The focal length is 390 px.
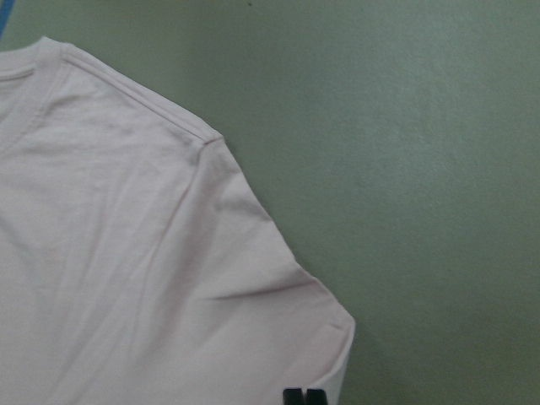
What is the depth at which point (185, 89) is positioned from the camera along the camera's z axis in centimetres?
25.9

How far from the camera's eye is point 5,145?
0.262m

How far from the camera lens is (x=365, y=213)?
0.734 feet

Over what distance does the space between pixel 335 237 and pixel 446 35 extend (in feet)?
0.488

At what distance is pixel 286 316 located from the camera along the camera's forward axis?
0.700 ft

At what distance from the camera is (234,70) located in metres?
0.258

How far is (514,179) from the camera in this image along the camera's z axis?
0.219 m

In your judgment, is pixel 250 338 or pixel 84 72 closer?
pixel 250 338

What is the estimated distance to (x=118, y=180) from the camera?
0.806 ft

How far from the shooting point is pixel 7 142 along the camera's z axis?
26.3 centimetres

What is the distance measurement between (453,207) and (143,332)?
0.187 m

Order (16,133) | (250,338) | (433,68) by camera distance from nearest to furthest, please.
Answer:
1. (250,338)
2. (433,68)
3. (16,133)

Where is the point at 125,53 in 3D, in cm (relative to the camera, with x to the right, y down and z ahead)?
(-10.1, -10.3, 27.1)

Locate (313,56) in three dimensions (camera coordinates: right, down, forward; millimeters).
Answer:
(28, -95, 254)

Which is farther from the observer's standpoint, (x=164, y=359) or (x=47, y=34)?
(x=47, y=34)

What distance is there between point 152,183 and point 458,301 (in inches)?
7.40

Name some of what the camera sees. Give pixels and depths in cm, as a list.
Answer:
- sleeve cloth [168, 278]: 22.6 cm

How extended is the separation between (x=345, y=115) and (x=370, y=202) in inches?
2.27
